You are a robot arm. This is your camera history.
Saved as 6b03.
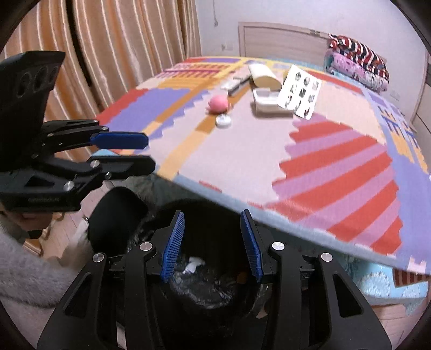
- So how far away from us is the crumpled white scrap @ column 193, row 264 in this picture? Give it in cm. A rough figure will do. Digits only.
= 35
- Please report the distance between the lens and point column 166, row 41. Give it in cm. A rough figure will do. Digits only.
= 127
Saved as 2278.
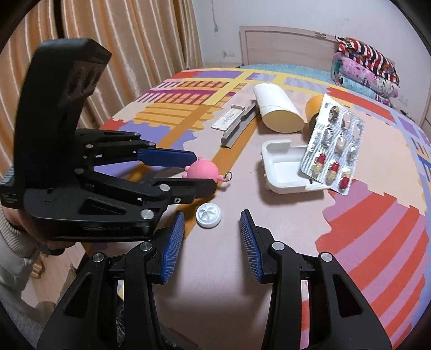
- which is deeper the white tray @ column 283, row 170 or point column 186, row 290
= white tray @ column 283, row 170
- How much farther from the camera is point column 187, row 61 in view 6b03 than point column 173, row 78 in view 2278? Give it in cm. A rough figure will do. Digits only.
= 7
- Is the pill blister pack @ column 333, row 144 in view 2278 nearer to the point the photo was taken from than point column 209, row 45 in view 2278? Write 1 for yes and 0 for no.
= 1
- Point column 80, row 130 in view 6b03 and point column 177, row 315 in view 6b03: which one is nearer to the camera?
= point column 80, row 130 in view 6b03
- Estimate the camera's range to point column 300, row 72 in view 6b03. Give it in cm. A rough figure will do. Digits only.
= 22
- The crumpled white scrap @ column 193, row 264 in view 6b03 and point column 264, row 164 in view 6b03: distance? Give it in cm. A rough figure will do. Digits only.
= 31
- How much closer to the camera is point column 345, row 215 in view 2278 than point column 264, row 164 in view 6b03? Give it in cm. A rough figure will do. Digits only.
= 6
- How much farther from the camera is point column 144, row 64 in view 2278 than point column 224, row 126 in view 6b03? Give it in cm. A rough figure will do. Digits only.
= 94
